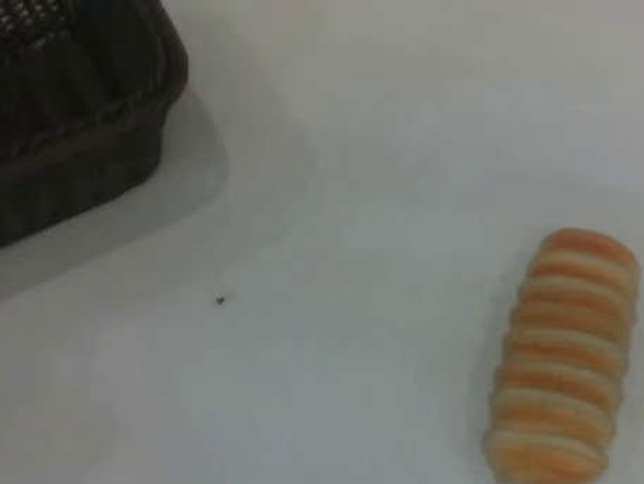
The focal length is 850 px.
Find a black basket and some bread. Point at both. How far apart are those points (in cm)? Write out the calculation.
Black basket: at (55, 92), depth ≈ 54.8 cm
Bread: at (557, 387), depth ≈ 42.1 cm
Difference across the image ≈ 34.4 cm
Depth difference = 54.8 - 42.1 = 12.7 cm
Total distance = √(difference across the image² + depth difference²) = √(34.4² + 12.7²) = 36.7 cm
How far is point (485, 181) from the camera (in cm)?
52.7
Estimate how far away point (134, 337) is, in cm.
49.2
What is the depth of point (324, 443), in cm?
45.7
